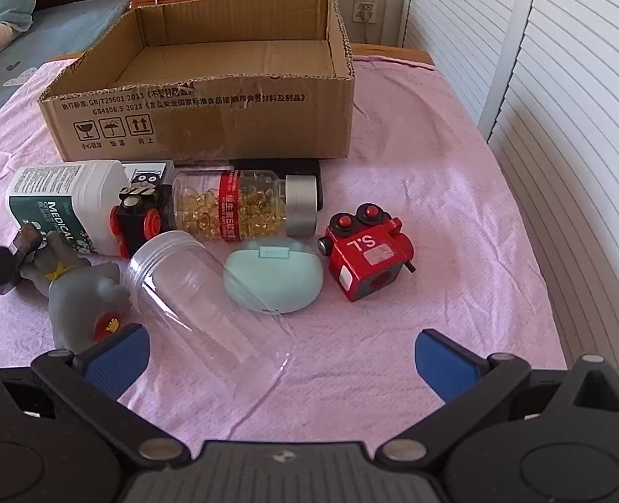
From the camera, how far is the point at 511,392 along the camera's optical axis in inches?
2.92

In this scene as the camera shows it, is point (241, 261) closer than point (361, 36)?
Yes

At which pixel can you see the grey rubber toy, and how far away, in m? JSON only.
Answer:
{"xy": [82, 292], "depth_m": 0.196}

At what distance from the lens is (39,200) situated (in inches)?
8.51

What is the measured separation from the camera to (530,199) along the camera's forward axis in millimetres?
577

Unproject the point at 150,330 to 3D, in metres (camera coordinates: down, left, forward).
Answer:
(0.048, 0.093, 0.229)

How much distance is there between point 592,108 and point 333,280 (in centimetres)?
41.5

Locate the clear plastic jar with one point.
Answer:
[198,292]

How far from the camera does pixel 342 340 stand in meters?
0.233

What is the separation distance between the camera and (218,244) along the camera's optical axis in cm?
27.3

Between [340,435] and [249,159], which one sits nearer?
[340,435]

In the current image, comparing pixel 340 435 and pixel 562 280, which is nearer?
pixel 340 435

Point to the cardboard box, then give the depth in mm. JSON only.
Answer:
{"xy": [209, 115], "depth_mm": 287}

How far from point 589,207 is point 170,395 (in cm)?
50.0

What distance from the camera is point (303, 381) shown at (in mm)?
217

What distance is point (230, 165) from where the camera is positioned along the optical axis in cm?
32.5

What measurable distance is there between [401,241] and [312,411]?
0.378 feet

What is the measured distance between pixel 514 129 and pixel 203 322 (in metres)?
0.598

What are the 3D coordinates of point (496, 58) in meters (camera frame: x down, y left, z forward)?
(-0.373, -0.375, 0.690)

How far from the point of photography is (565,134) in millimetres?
467

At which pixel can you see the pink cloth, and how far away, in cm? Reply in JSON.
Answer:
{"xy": [436, 165], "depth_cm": 33.9}
